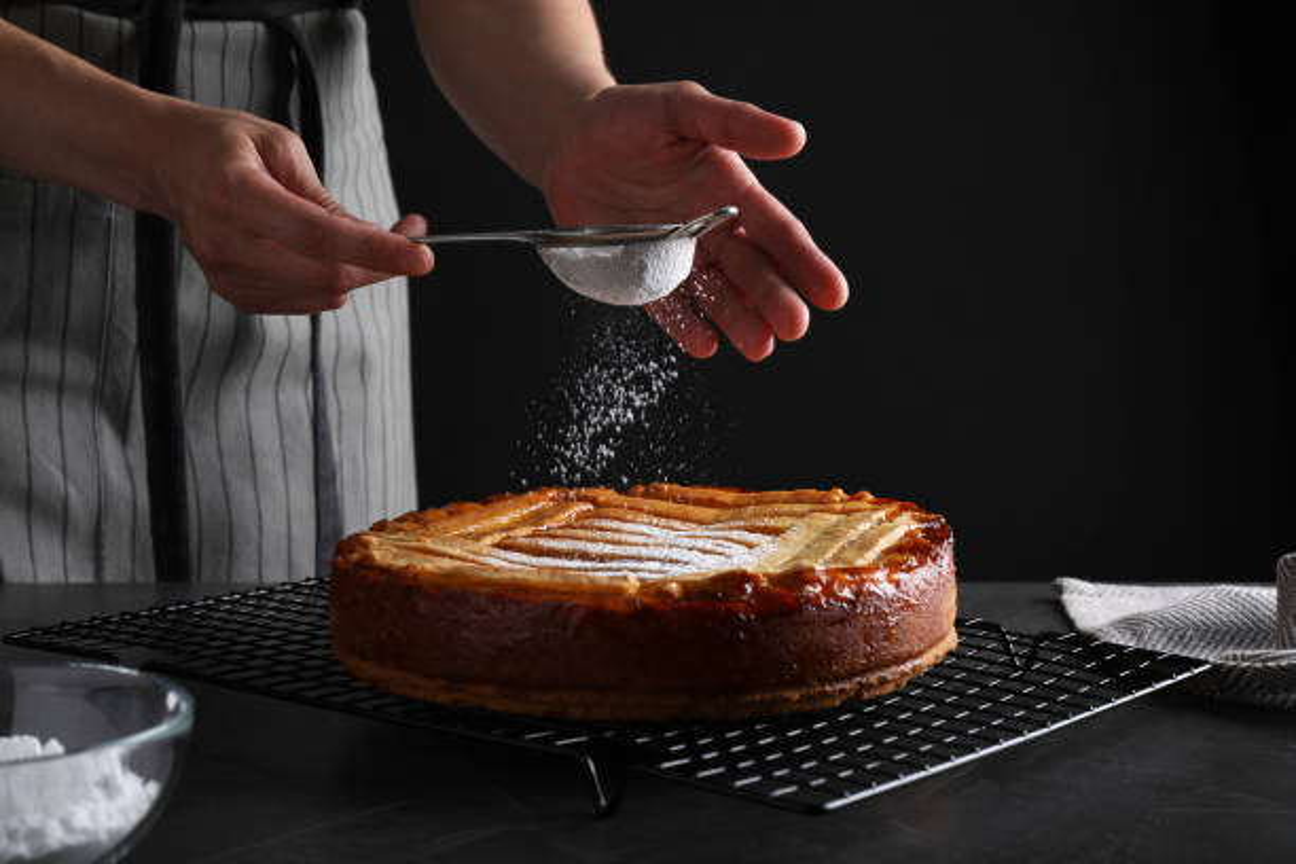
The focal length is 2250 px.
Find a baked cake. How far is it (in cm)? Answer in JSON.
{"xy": [649, 602], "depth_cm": 87.2}
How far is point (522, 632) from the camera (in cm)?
87.7
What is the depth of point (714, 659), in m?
0.870
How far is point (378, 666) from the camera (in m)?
0.914
